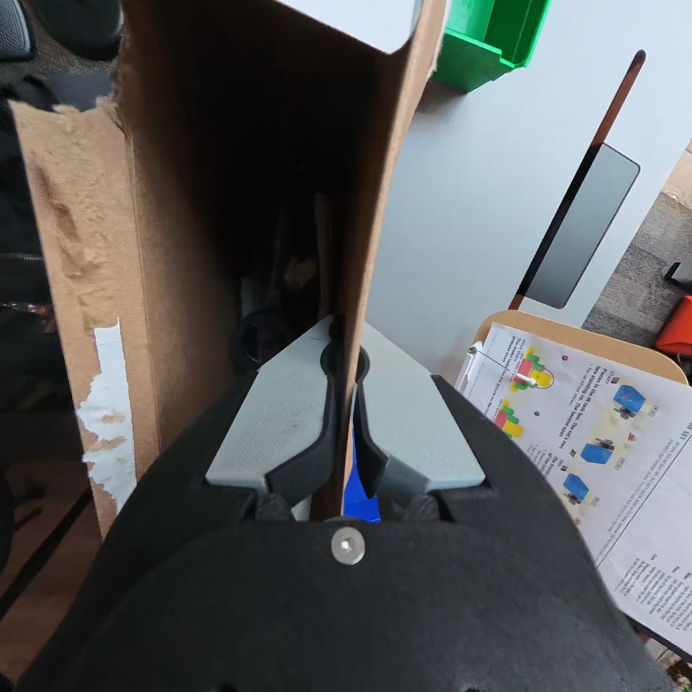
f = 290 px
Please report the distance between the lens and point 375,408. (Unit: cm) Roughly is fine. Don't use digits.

eight centimetres

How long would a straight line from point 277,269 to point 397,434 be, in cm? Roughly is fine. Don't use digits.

twenty centimetres

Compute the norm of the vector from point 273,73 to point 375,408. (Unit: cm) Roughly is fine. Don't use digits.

sixteen centimetres

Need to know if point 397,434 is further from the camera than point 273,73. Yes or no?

no

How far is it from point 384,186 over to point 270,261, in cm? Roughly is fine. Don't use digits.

twenty-one centimetres

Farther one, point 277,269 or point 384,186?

point 277,269

